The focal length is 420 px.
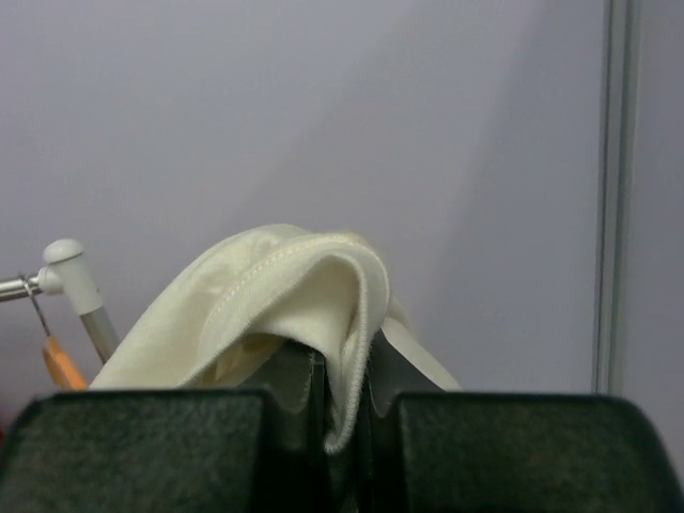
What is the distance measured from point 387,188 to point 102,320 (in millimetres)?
381

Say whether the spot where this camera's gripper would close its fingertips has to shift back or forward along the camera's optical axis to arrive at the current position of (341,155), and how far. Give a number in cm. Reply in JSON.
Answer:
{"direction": "forward", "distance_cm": 41.4}

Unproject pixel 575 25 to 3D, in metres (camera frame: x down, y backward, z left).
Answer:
(-0.306, -0.537, -0.298)

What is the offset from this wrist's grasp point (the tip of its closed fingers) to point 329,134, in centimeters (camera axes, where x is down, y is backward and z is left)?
(-18.7, -40.4, 2.0)

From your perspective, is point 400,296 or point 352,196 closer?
point 352,196

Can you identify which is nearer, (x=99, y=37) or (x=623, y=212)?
(x=99, y=37)

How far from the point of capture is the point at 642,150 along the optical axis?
0.540 metres

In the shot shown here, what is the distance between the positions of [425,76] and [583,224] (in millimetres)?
325

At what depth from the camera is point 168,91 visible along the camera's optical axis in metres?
0.518

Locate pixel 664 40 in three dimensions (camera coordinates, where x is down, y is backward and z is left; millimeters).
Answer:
(-259, -486, -372)

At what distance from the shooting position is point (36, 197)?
543 millimetres

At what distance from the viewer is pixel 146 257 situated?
58.0cm

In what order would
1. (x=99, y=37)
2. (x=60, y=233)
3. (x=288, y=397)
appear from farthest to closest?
1. (x=60, y=233)
2. (x=99, y=37)
3. (x=288, y=397)

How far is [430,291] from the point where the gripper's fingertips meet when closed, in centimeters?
50.7

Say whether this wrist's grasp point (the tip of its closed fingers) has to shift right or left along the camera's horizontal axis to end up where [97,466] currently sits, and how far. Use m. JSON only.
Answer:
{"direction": "left", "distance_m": 0.017}

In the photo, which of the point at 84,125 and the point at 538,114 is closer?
the point at 84,125

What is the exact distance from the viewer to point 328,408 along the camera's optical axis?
8.7 centimetres

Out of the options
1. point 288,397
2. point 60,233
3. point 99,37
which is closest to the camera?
point 288,397

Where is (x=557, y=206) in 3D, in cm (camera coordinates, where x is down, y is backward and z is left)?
(-8.0, -61.4, -31.1)

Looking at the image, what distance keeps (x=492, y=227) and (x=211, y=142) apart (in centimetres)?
41.0

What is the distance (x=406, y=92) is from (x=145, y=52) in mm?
326

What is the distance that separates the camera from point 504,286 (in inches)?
25.49

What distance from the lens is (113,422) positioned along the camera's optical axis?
0.033 m

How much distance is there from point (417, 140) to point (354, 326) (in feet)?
1.672

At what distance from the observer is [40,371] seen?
0.621 m

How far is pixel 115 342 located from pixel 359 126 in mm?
382

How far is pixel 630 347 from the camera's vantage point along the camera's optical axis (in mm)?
629
